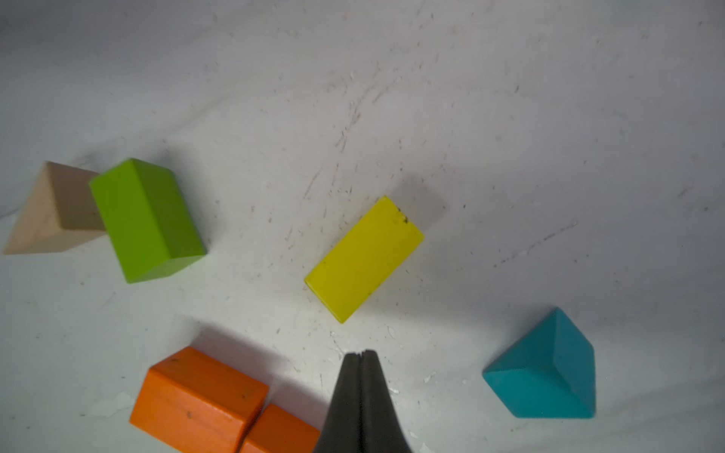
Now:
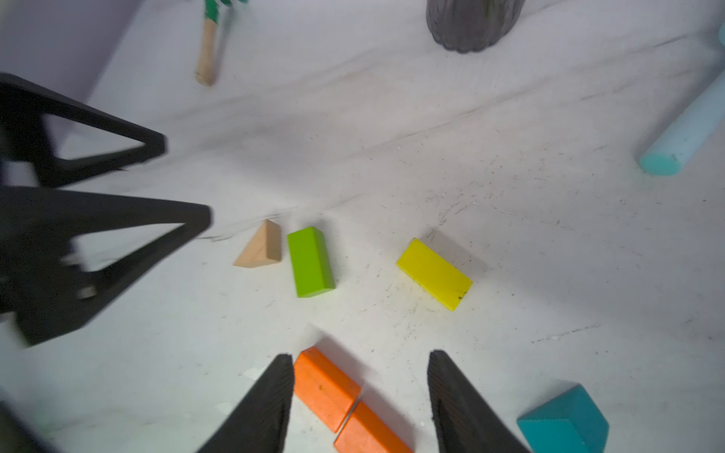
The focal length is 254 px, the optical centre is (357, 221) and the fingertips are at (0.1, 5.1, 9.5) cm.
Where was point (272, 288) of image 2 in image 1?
[105, 275]
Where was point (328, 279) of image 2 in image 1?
[191, 242]
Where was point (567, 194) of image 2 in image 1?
[526, 44]
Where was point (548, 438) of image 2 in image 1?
[520, 392]
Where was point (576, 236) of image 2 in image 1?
[543, 102]
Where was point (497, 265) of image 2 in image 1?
[439, 168]
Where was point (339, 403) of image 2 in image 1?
[223, 430]
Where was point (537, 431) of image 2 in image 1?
[506, 385]
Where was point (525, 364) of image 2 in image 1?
[488, 297]
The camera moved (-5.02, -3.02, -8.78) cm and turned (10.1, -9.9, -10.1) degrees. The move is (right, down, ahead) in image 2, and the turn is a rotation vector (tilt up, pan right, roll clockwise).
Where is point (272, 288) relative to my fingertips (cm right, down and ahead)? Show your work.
Match in image 1: (105, 275)
Lens distortion: small
Without the rotation = (105, 275) rotated by (-10.1, 9.9, 10.1) degrees = (165, 275)
Shift in x = 165 - 272 = -107 px
Pixels from centre = 165 - 357 = -192 px
Depth = (focal length · move right - pixels from centre · move ahead) / shift = (254 · (-5.02) - (-192) · (-8.78)) / (-107) = (-1275.08 - 1685.76) / (-107) = -2960.84 / (-107) = 27.7 cm
Right of the camera ≈ -9.3 cm
Down from the camera ≈ 6.9 cm
Offset = (right, down, depth) - fingertips = (-9.3, 6.9, 27.7) - (0.1, 5.1, 9.5) = (-9.4, 1.8, 18.2) cm
Is that point where the fingertips would close? no
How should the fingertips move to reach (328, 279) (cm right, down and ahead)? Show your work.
Match in image 1: (191, 242)
Lens distortion: small
Without the rotation = (191, 242) rotated by (-10.1, 9.9, 10.1) degrees = (240, 260)
Shift in x = 240 - 328 = -88 px
Pixels from centre = 240 - 357 = -117 px
Depth = (focal length · move right - pixels from centre · move ahead) / shift = (254 · (-5.02) - (-117) · (-8.78)) / (-88) = (-1275.08 - 1027.26) / (-88) = -2302.34 / (-88) = 26.2 cm
Right of the camera ≈ -3.0 cm
Down from the camera ≈ 5.6 cm
Offset = (right, down, depth) - fingertips = (-3.0, 5.6, 26.2) - (0.1, 5.1, 9.5) = (-3.1, 0.5, 16.7) cm
Is that point where the fingertips would close? no
